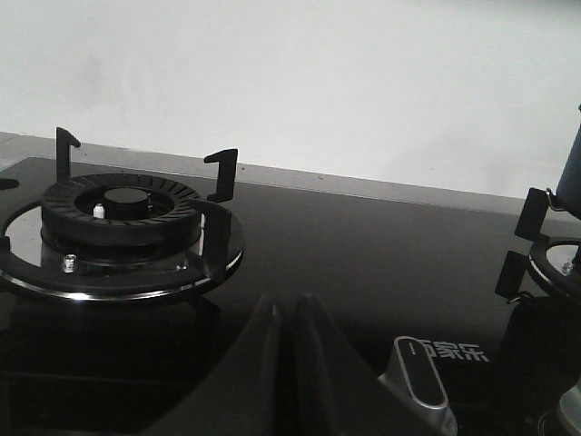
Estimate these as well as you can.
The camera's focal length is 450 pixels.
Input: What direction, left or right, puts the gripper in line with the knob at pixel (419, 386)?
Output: Easy: right.
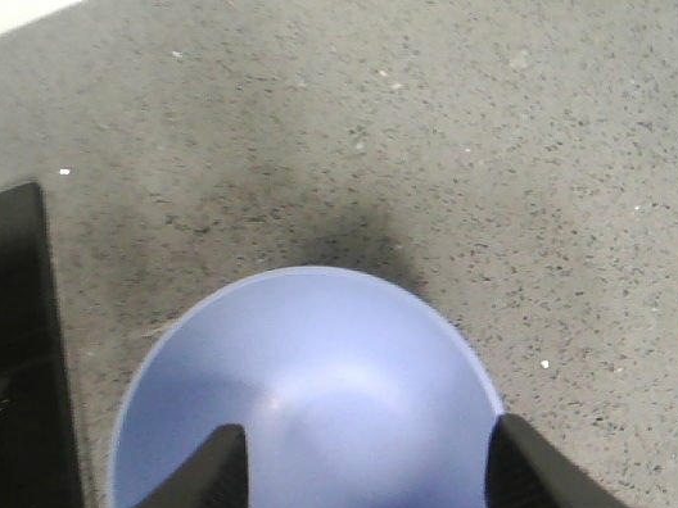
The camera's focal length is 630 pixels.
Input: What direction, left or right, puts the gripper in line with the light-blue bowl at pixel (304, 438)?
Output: Easy: left.
